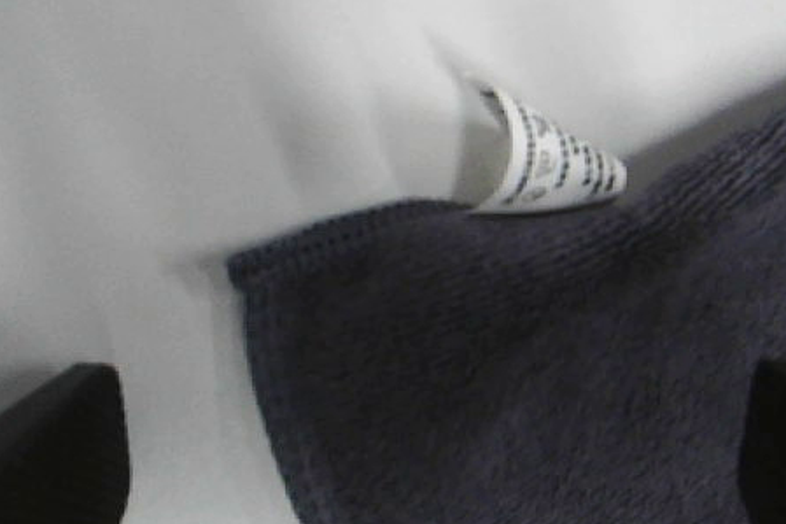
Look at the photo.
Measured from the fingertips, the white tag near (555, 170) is 4.3 centimeters away.
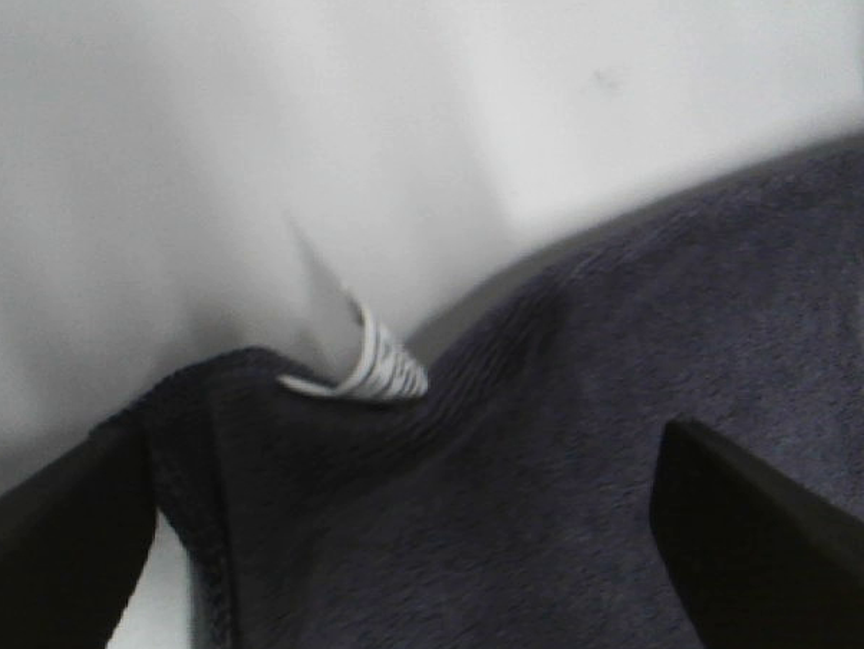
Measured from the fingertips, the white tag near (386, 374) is 2.1 centimeters away.
